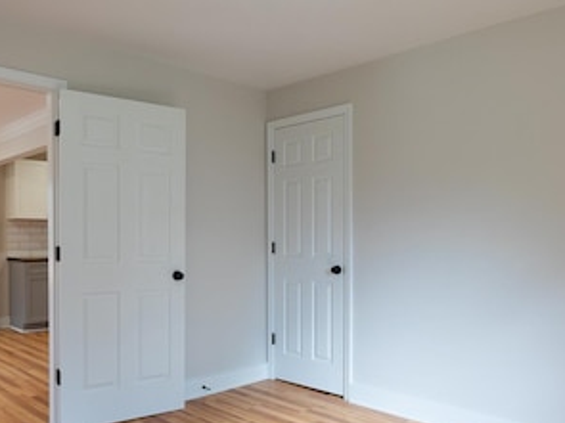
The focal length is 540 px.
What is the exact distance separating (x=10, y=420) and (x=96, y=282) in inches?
42.6

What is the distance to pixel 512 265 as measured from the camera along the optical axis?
3.07 metres

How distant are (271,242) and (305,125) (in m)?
0.96

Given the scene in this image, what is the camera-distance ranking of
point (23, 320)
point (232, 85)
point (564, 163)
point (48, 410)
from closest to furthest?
1. point (564, 163)
2. point (48, 410)
3. point (232, 85)
4. point (23, 320)

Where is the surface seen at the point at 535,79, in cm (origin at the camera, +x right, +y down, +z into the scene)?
(136, -69, 309)

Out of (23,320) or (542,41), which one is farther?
(23,320)

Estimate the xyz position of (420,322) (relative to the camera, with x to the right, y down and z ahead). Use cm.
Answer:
(88, 73, 346)

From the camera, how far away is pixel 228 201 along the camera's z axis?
4253 mm

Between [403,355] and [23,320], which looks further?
[23,320]

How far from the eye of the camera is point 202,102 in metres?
4.13

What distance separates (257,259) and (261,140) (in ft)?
3.18

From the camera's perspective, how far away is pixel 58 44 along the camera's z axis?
10.9 ft

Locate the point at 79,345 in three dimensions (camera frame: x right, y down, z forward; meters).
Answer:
(-1.24, 0.83, 3.19)

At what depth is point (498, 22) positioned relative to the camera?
3.23 meters

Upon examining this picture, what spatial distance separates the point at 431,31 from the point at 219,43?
1.28 m

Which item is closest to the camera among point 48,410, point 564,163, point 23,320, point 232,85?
point 564,163

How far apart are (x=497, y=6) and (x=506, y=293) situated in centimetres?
154

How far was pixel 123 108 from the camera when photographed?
3.49 m

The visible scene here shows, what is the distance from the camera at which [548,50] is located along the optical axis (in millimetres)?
3058

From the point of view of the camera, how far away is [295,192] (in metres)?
4.29

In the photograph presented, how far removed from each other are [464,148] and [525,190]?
1.51 feet

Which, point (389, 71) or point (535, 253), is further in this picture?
point (389, 71)

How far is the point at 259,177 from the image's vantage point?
14.7 feet
